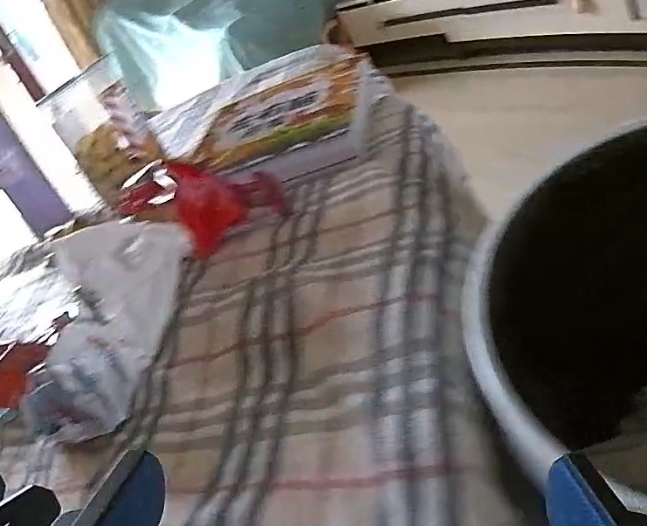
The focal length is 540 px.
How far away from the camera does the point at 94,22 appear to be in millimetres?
2269

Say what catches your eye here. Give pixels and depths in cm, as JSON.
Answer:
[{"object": "printed carton", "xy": [292, 116], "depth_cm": 43.4}]

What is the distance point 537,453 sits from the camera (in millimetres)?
128

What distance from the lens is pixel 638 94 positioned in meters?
1.22

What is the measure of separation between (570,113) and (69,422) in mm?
1404

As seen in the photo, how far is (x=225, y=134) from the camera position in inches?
18.57

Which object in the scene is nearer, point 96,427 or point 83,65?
point 96,427

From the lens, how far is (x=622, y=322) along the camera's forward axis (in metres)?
0.24

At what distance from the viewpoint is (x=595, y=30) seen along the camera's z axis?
1382 mm

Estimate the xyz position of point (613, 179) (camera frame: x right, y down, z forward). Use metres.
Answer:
(0.137, -0.042, 0.228)

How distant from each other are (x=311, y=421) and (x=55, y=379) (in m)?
0.15

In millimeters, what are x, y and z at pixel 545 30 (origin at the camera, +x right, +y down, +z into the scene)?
(690, -755, 1498)

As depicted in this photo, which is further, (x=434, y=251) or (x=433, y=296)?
(x=434, y=251)

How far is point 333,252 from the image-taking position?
0.937 feet

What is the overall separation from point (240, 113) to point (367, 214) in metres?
0.25

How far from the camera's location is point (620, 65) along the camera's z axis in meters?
1.37

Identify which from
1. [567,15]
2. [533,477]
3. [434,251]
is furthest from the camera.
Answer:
[567,15]

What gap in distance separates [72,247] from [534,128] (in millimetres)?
1298
